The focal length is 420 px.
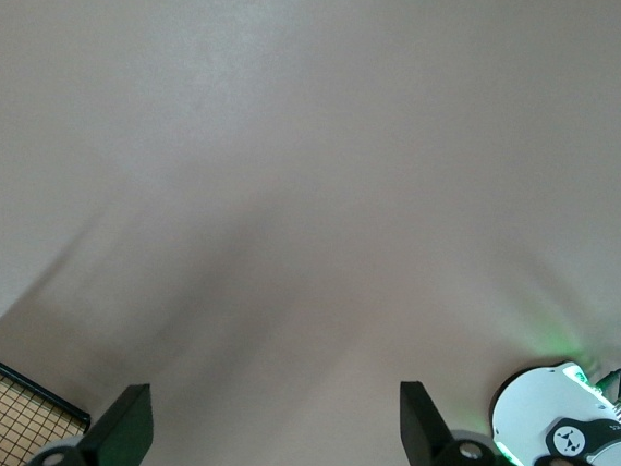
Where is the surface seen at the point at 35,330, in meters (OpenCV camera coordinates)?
(-0.317, 0.112, 0.475)

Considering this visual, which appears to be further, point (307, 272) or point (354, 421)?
point (354, 421)

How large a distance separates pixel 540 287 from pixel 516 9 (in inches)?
14.83

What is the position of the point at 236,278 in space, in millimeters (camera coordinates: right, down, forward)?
(-90, 55, 513)

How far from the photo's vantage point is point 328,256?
1.747 ft

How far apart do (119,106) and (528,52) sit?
1.613 ft

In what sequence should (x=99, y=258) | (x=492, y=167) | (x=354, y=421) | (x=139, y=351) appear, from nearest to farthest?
1. (x=99, y=258)
2. (x=139, y=351)
3. (x=492, y=167)
4. (x=354, y=421)

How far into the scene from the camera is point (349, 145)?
0.505 metres

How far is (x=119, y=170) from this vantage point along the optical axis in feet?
1.499

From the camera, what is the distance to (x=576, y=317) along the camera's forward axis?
644mm

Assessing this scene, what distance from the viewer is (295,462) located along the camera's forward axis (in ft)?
1.945

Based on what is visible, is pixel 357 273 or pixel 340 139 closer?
pixel 340 139

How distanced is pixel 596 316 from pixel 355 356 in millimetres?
389

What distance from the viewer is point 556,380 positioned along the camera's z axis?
0.619 meters

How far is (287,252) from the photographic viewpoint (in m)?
0.519

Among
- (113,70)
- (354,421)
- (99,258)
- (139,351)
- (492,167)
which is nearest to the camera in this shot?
(113,70)

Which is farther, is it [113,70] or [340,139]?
[340,139]

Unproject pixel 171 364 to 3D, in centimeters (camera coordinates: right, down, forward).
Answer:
(-17.3, 16.4, 52.0)

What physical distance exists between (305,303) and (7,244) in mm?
345

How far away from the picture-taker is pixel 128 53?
43.3 cm

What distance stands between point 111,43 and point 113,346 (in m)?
0.342

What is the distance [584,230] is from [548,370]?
218 millimetres

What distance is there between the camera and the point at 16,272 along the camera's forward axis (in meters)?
0.457
